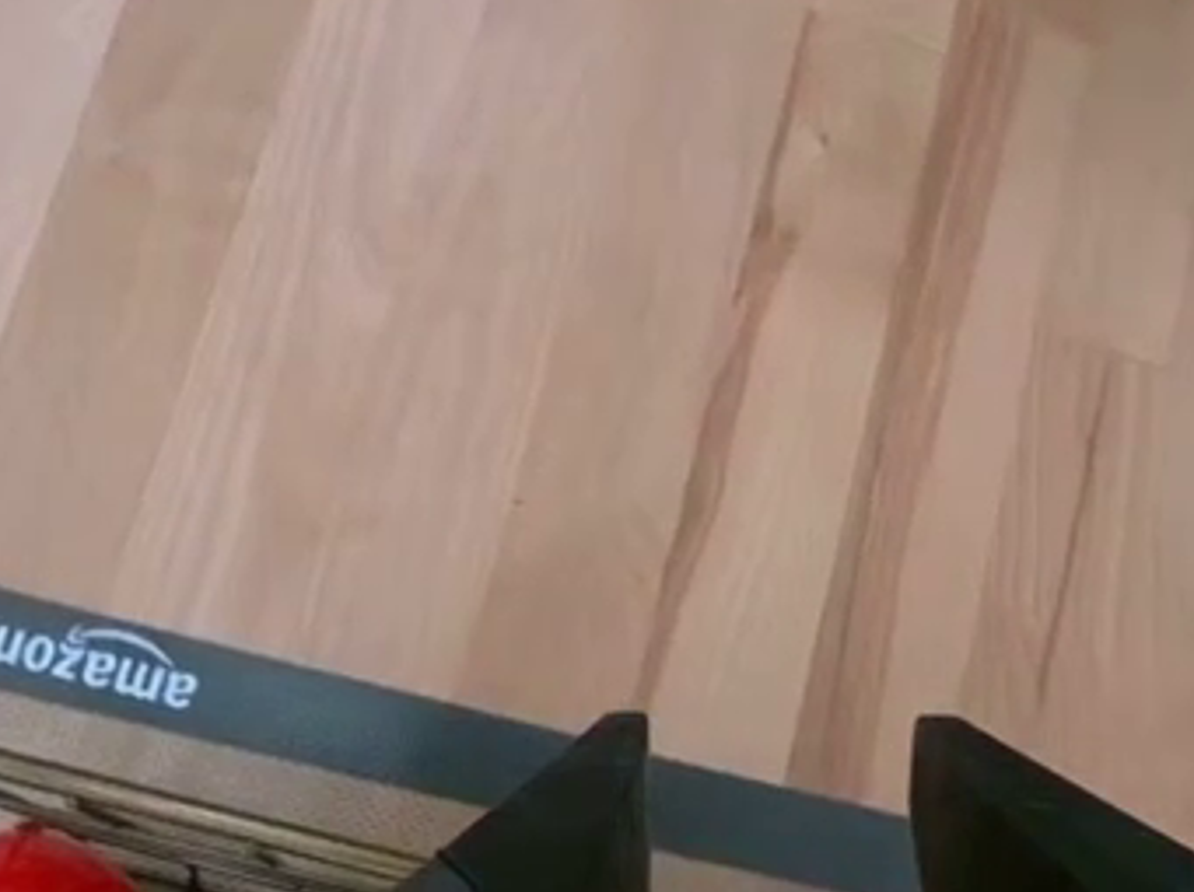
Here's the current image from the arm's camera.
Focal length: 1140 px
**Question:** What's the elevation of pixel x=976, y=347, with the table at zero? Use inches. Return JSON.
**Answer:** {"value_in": 0.0}

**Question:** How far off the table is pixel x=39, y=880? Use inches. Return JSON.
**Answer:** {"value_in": 2.8}

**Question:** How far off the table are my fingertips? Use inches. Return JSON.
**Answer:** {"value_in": 8.1}

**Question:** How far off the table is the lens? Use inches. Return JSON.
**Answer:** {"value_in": 12.3}

